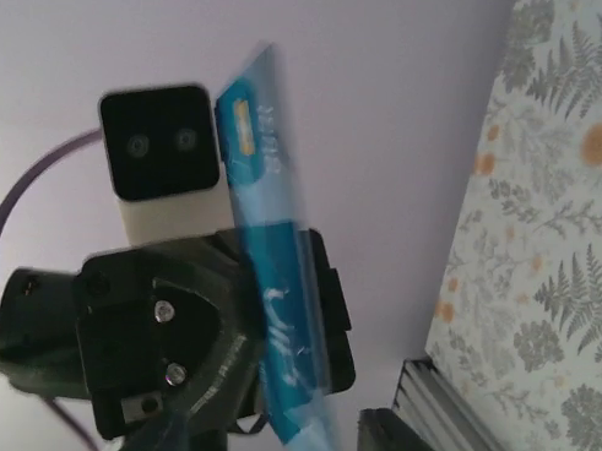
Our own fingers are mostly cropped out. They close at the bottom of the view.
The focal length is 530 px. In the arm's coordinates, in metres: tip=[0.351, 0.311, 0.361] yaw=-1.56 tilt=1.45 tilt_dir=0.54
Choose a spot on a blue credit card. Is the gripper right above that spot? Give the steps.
Blue credit card: at (248, 107)
Where the gripper would land: right of the picture
Offset right in the picture ~ 0.023 m, after correcting for the viewing angle (in raw pixels, the point is left of the landing spot)
Offset up in the picture ~ 0.059 m
Picture right, in the arm's axes = (cos(yaw), sin(yaw)) = (cos(-1.56), sin(-1.56)) = (0.011, -1.000)
Picture up, in the arm's axes = (-sin(yaw), cos(yaw)) = (1.000, 0.011)
Move = offset right * picture right + offset up * picture up = 0.023 * (0.011, -1.000) + 0.059 * (1.000, 0.011) = (0.059, -0.022) m
Target = tip + move = (0.351, 0.311) + (0.059, -0.022) = (0.410, 0.289) m
Length of the move = sqrt(0.059**2 + (-0.022)**2) = 0.063 m
Lined up (within 0.02 m)? 0.063 >= 0.02, so no
